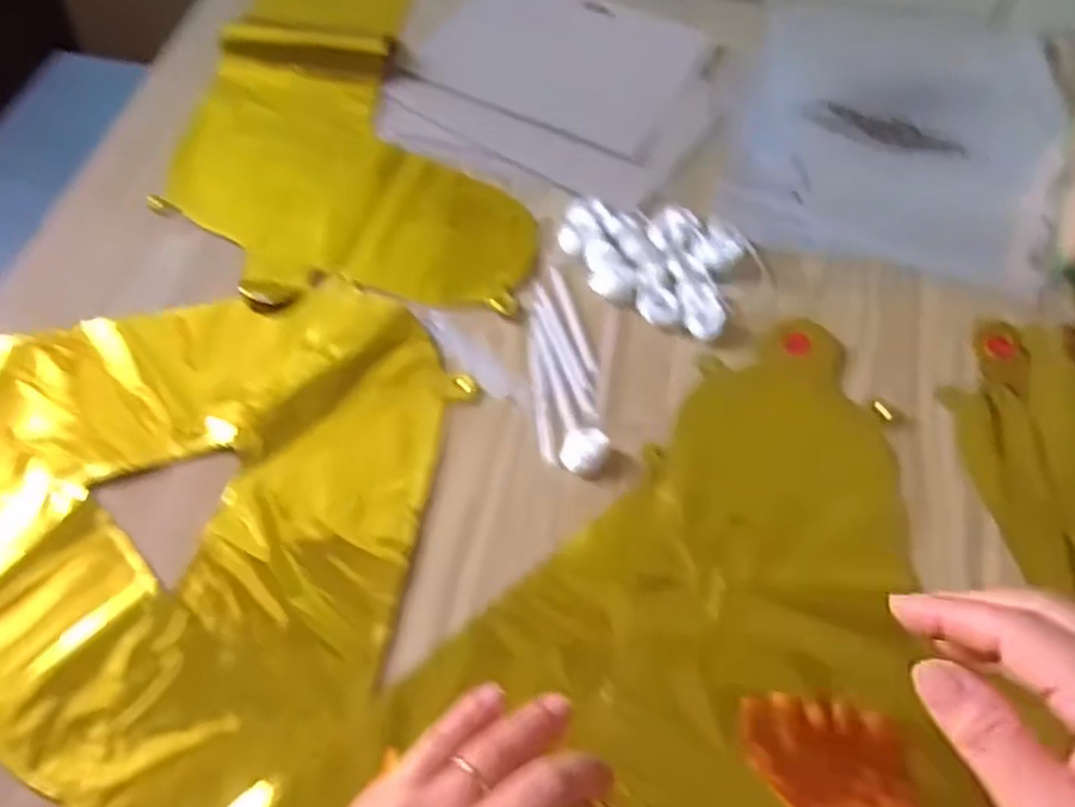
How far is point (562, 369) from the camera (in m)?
0.451
